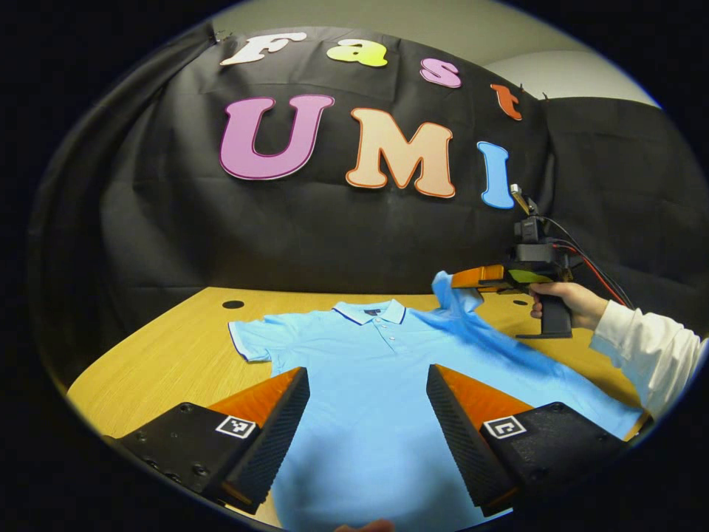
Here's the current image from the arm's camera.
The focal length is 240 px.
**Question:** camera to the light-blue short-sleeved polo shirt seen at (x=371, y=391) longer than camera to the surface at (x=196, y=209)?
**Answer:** no

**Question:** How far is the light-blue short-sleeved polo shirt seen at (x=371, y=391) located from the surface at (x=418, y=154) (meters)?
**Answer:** Around 0.680 m, point to point.

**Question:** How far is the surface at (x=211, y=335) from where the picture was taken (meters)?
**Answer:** Maybe 0.330 m.

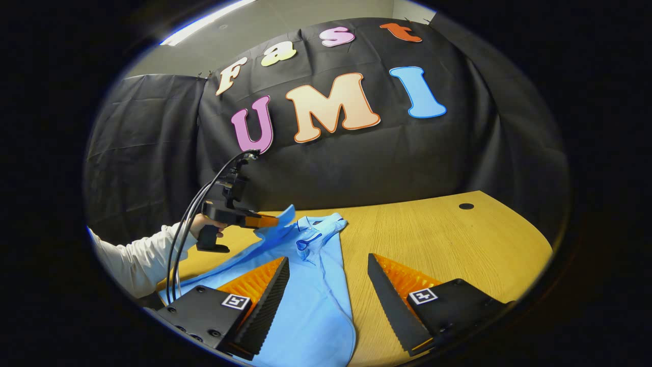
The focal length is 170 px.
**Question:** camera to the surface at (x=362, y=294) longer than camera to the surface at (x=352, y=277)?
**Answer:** no

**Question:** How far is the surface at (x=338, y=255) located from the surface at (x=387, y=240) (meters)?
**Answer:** Around 0.125 m, point to point.

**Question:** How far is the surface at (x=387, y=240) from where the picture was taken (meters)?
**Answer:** Maybe 0.357 m.

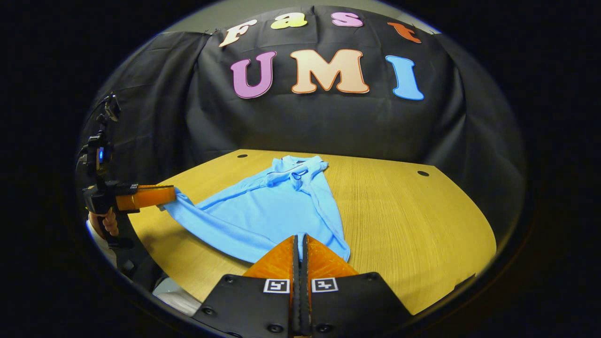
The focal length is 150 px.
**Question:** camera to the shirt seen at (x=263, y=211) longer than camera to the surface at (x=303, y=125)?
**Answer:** no

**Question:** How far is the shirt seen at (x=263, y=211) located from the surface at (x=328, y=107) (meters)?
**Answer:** Around 0.568 m, point to point.

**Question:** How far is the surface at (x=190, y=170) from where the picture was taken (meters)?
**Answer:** Maybe 0.563 m.

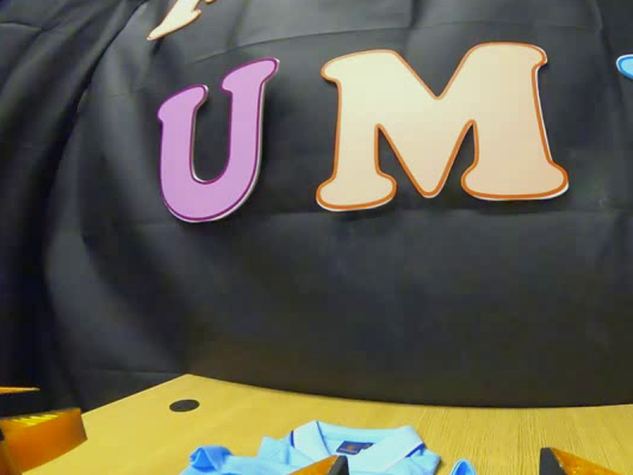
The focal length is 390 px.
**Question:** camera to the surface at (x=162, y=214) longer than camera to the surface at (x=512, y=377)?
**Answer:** yes

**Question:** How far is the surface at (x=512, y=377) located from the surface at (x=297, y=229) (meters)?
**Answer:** Around 0.408 m, point to point.

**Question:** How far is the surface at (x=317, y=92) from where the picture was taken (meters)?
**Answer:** Maybe 0.593 m.

